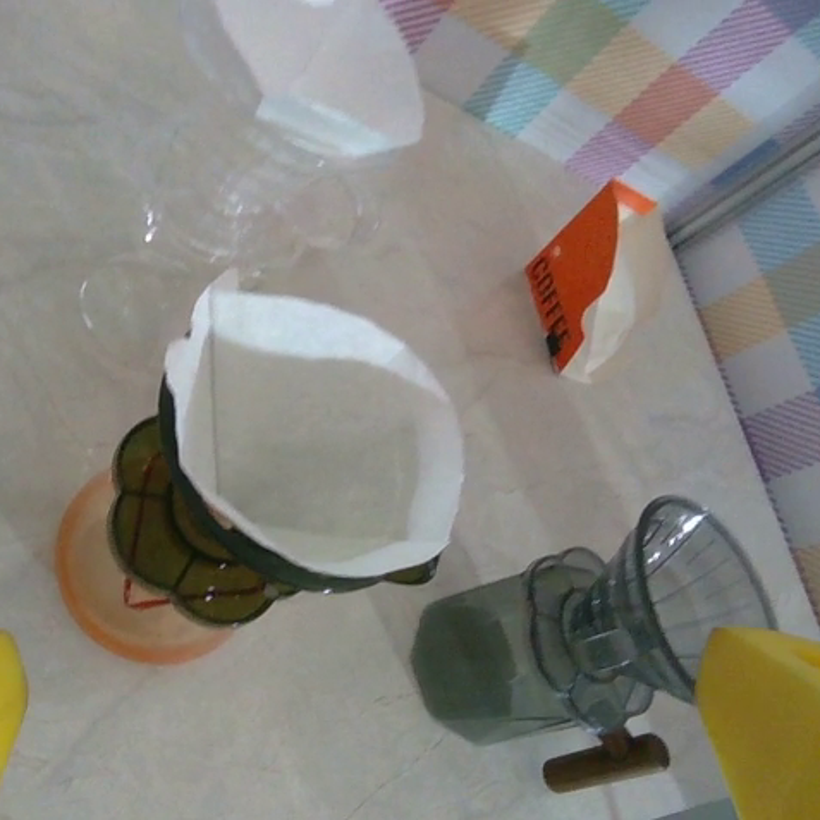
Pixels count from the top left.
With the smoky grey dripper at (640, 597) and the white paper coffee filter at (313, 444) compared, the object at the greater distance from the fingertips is the smoky grey dripper.
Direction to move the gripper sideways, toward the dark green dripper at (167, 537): left.
